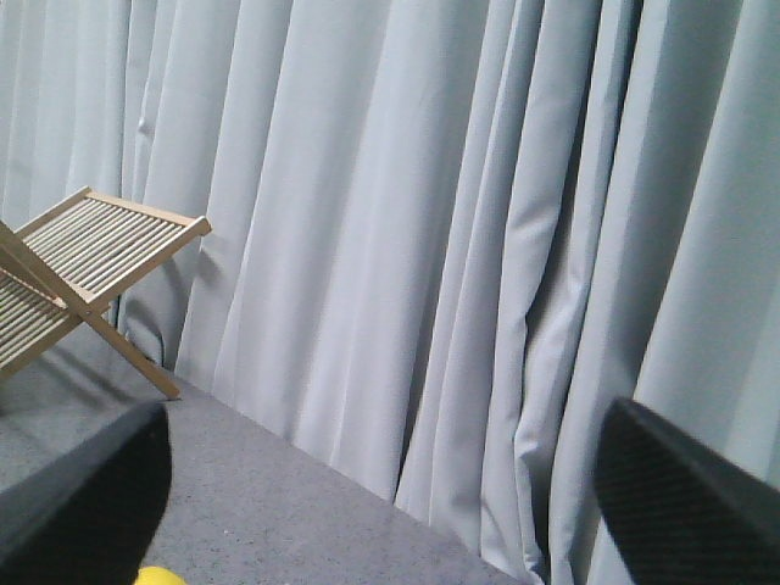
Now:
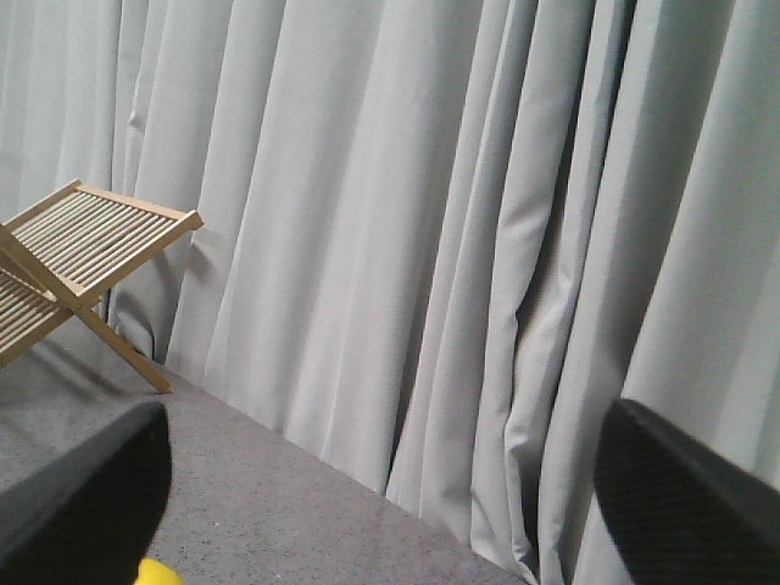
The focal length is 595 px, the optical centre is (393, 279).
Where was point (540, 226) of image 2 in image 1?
[549, 227]
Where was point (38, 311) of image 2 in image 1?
[48, 318]
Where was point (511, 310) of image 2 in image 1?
[520, 313]
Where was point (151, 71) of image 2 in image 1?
[160, 78]
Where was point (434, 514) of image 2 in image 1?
[444, 522]
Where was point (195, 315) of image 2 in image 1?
[204, 320]
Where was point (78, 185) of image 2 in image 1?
[88, 193]
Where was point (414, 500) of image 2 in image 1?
[424, 507]
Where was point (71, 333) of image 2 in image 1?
[81, 340]
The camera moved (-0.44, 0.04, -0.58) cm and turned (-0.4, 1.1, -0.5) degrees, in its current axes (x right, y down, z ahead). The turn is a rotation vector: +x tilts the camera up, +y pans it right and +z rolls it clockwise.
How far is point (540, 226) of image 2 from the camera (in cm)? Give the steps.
Match in image 1: (549, 227)
Lens distortion: small
Without the rotation = (549, 227) rotated by (0.4, -1.1, 0.5) degrees = (537, 224)
Parallax in x = 537 - 540 = -3 px, too small to triangulate
Depth ≈ 57.7 cm
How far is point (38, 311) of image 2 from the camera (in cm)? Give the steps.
Match in image 1: (48, 318)
Lens distortion: small
Without the rotation = (48, 318) rotated by (0.4, -1.1, 0.5) degrees = (32, 311)
Parallax in x = 32 - 38 = -6 px, too small to triangulate
Depth ≈ 76.6 cm
